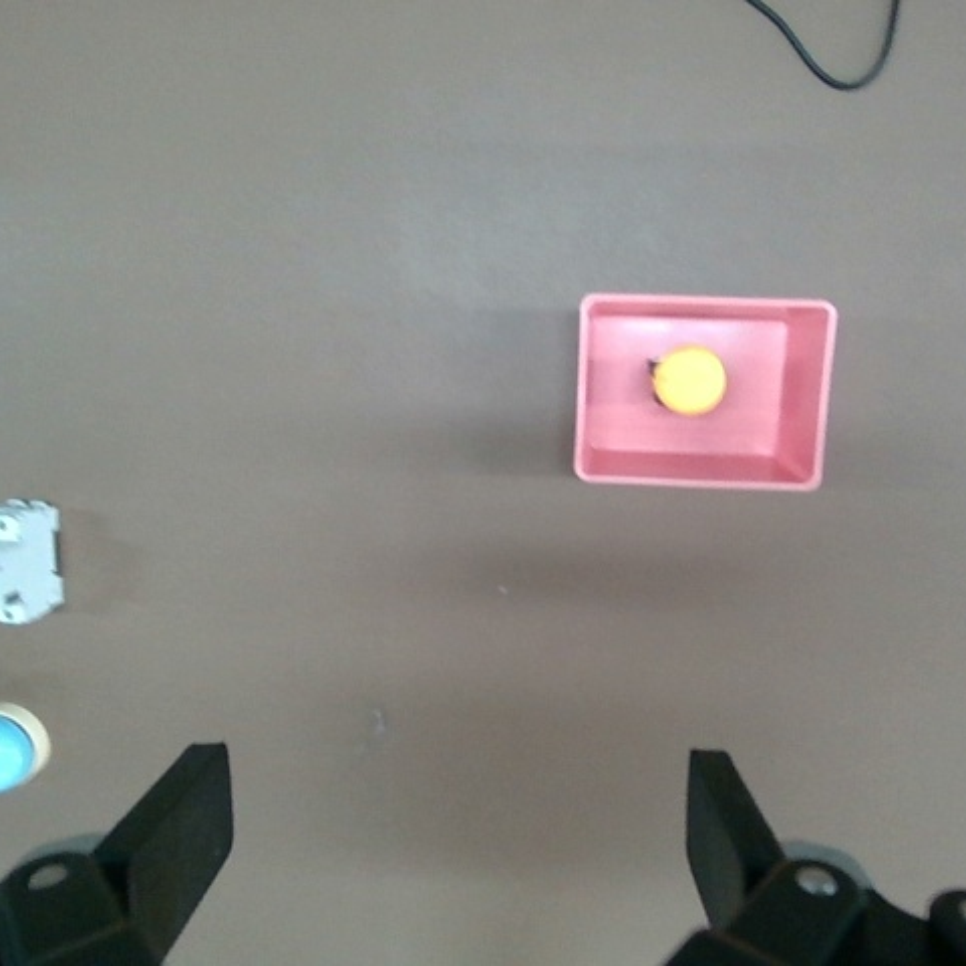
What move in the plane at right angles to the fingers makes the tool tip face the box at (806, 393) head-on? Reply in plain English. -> Shift 189 mm to the right and 80 mm up.
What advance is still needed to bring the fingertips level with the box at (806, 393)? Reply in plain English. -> 319 mm from the fingertips.
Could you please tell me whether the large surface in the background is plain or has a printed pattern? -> It is plain, with no printed pattern, apart from soft shadows and a few small specks.
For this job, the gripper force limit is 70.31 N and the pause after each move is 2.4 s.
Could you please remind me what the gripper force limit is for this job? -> 70.31 N
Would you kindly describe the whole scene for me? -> The camera looks down on a plain grey-brown surface, with two black gripper fingers at the bottom of the view. A pink rectangular container holding a round yellow object is to the right of centre, and a dark cable curves in at the top right. At the left edge, a pale, notched object and a round item with a blue centre and a cream rim are partly in view.
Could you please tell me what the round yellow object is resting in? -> A pink rectangular container.
